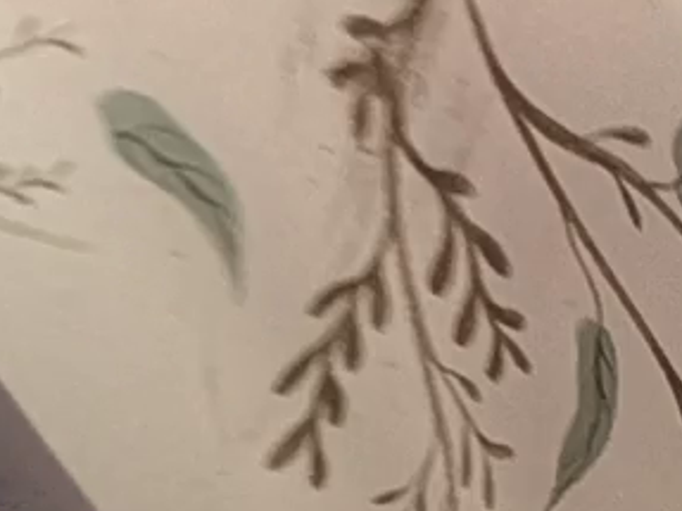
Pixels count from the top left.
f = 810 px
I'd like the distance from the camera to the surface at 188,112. Somewhere near 8.0 cm.
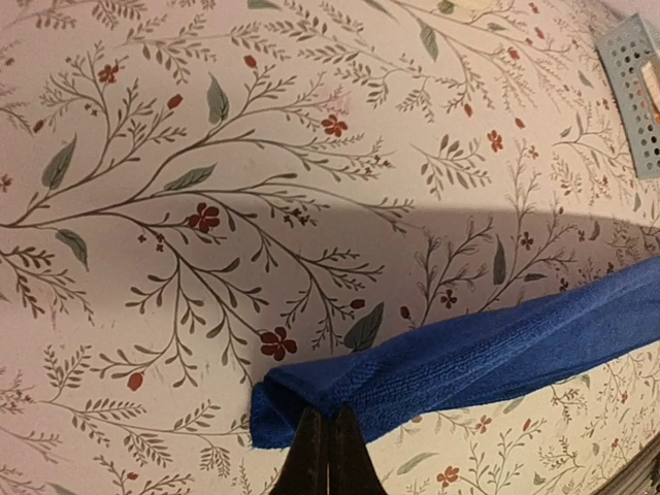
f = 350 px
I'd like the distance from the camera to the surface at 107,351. Somewhere near 15.2 cm.
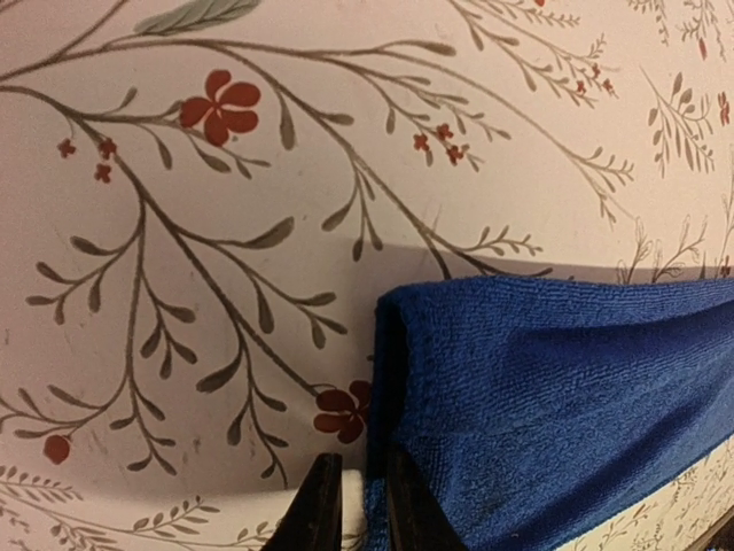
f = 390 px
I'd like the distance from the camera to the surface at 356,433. Somewhere near 9.4 cm.
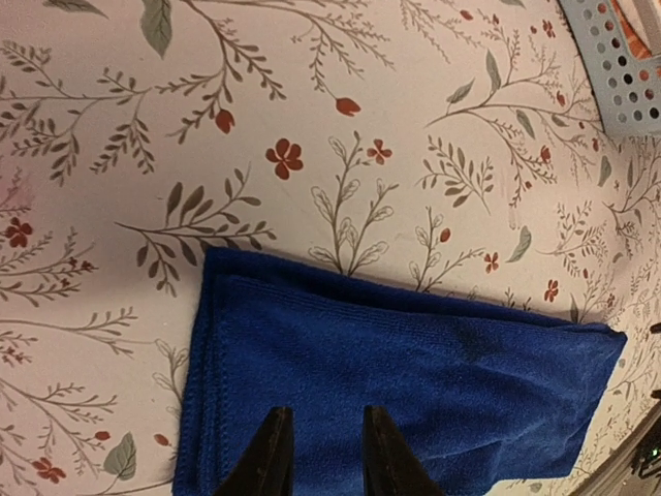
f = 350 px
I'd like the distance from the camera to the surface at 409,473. Somewhere near 6.0 cm.
